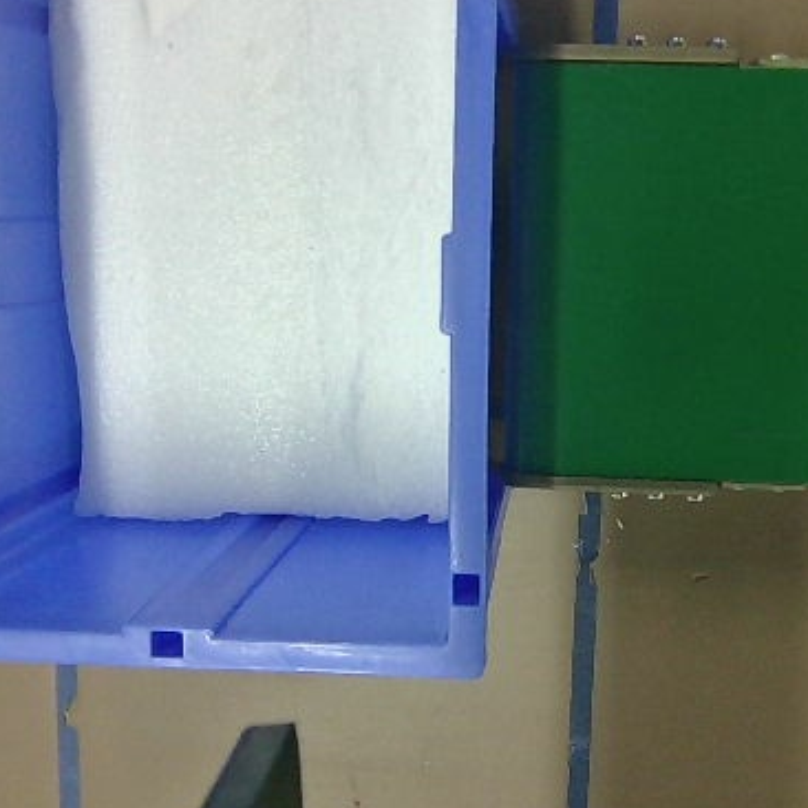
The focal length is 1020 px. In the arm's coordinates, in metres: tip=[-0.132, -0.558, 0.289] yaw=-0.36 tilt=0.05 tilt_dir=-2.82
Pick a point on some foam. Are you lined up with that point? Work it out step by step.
Foam: pixel (257, 18)
Going straight down, the gripper lands at: (582, 454)
Gap right in the picture ~ -0.124 m
Gap up in the picture ~ 0.164 m
Picture right, in the arm's axes = (cos(yaw), sin(yaw)) = (cos(-0.36), sin(-0.36)) = (0.936, -0.352)
Picture up, in the arm's axes = (-sin(yaw), cos(yaw)) = (0.352, 0.936)
Move = gap right * picture right + gap up * picture up = -0.124 * (0.936, -0.352) + 0.164 * (0.352, 0.936) = (-0.058, 0.197) m
Target = tip + move = (-0.132, -0.558) + (-0.058, 0.197) = (-0.190, -0.361) m
Length of the move = sqrt((-0.058)**2 + 0.197**2) = 0.205 m
Lined up (within 0.02 m)? 0.205 >= 0.02, so no
